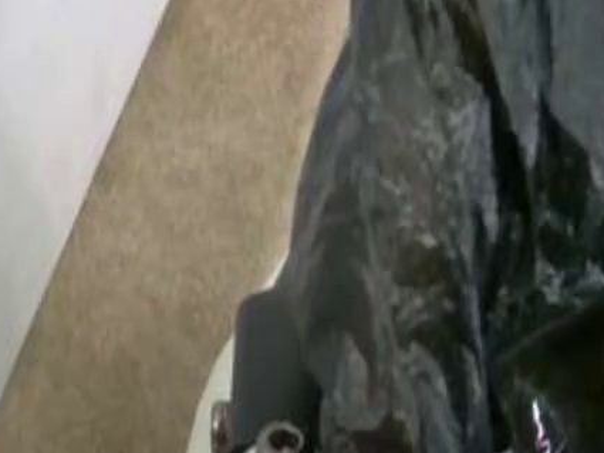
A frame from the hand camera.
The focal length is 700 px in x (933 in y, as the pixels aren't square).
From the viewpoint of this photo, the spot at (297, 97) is 25 in away.
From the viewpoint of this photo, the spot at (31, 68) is 15 in away.
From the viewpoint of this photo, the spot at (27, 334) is 18 in away.
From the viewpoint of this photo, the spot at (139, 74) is 24 in away.
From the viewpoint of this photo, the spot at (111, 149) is 22 in away.
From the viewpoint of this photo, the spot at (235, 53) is 25 in away.
